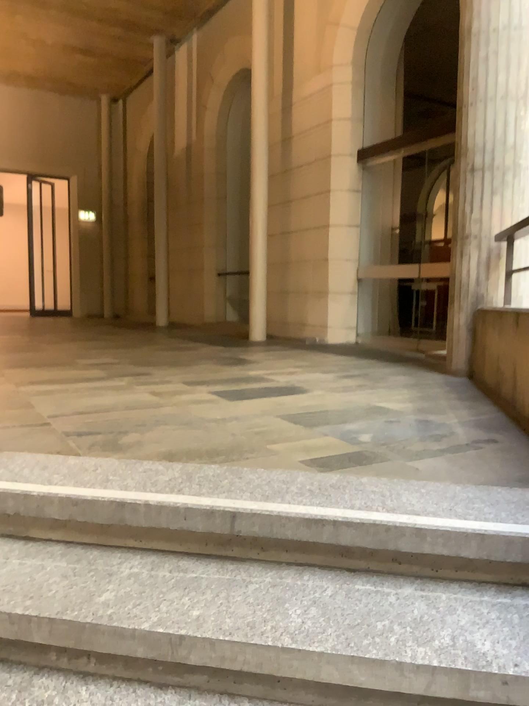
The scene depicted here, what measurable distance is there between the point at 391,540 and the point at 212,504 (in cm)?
47

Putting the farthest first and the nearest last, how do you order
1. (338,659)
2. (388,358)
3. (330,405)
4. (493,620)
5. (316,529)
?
(388,358) → (330,405) → (316,529) → (493,620) → (338,659)

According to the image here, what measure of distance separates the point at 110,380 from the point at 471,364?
2.24 m

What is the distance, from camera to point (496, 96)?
3.72 meters

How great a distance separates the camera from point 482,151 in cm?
379

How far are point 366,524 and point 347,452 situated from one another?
24.1 inches

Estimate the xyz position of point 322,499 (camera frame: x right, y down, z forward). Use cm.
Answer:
(16, 42, 160)

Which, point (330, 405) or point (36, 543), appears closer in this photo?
point (36, 543)

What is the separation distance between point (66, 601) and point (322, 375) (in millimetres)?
2713

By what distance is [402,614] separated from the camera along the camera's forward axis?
4.25 ft

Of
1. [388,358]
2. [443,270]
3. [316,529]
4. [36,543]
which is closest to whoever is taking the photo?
[316,529]

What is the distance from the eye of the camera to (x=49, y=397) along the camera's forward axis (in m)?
2.97

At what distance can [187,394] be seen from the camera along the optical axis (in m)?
3.17

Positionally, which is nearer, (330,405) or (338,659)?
(338,659)

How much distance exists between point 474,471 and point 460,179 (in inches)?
104

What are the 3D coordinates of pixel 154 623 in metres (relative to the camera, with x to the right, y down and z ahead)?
(-0.23, 0.60, 1.27)

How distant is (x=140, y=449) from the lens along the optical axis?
2078 mm

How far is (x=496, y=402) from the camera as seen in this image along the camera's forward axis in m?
3.02

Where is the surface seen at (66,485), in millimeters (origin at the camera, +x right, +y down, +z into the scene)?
(-562, 399, 1680)

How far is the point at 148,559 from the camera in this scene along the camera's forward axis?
1542mm

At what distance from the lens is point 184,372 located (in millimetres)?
3967

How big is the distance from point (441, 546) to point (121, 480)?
90 centimetres

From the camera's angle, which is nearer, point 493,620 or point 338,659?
point 338,659
